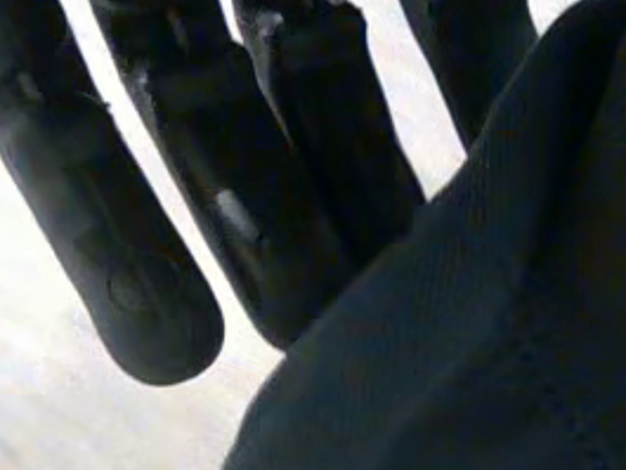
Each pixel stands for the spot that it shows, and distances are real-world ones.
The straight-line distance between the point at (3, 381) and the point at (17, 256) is 10cm.
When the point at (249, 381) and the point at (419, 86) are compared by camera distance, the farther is the point at (419, 86).
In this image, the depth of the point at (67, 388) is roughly 65cm.
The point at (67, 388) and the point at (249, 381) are 13cm apart.
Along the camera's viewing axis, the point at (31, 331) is 68cm out.
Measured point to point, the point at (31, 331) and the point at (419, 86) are 35cm apart.
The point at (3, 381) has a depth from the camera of 67cm.
